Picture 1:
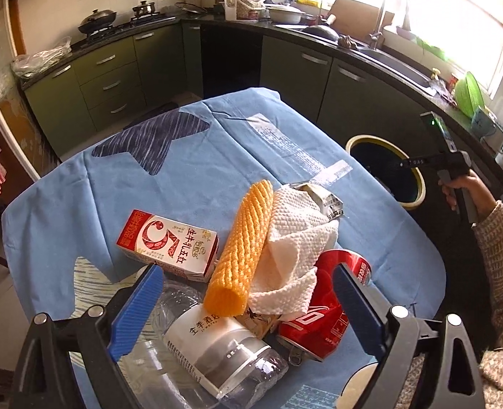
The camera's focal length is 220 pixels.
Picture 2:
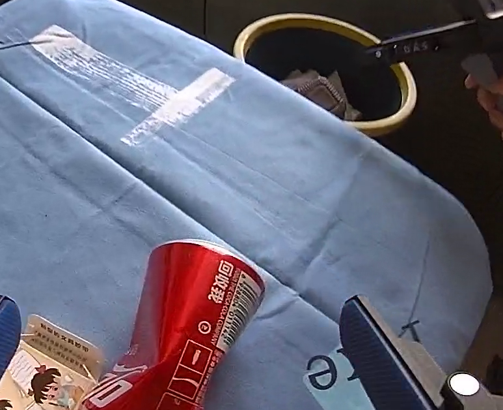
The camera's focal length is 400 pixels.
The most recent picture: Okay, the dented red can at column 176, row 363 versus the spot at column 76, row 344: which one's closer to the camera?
dented red can at column 176, row 363
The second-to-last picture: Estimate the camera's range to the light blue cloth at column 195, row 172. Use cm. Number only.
33.1
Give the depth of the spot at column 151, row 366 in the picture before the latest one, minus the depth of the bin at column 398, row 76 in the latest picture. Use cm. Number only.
-31.0
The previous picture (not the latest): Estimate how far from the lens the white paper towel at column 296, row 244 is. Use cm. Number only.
19.1
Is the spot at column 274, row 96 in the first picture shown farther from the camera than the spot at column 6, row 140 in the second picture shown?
Yes.
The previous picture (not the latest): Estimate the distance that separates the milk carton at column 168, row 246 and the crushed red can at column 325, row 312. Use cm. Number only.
17.0
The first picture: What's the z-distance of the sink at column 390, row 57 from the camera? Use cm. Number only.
76.6
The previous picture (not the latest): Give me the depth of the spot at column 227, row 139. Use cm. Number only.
37.6
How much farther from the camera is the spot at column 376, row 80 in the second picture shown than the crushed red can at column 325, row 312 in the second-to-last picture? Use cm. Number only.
36.3
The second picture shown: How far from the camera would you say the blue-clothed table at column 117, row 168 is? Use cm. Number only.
27.8
